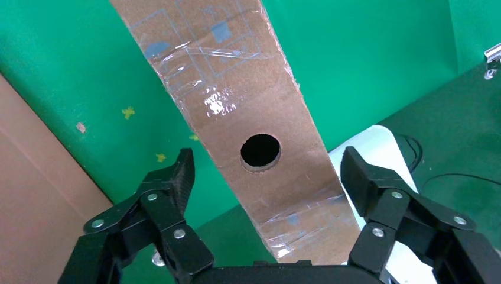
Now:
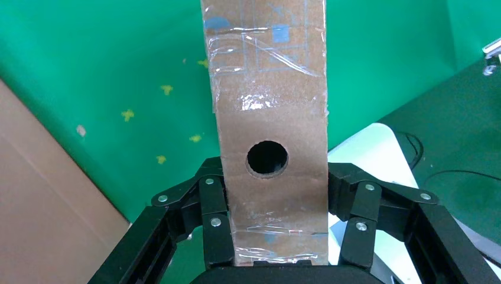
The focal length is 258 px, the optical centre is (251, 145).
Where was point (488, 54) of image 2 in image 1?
[489, 58]
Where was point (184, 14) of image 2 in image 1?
hidden
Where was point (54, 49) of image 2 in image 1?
[56, 46]
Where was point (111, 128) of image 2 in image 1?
[111, 125]
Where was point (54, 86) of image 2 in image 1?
[54, 83]
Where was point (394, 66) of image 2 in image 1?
[395, 68]
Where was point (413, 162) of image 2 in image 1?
[412, 165]
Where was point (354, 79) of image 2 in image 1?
[355, 81]
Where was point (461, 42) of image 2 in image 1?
[462, 45]
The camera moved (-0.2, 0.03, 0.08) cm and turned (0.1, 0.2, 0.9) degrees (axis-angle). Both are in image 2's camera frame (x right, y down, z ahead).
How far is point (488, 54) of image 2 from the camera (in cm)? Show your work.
In image 1: (489, 58)
Lens distortion: small
Without the rotation = (489, 58) rotated by (-0.1, -0.2, -0.9) degrees = (486, 55)
Shift in x = 486 − 488 = -2 px, too small to triangulate
Depth by eye ≈ 41.3 cm
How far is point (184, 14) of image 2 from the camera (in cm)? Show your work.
In image 1: hidden, so can't triangulate
Depth by eye ≈ 28.2 cm
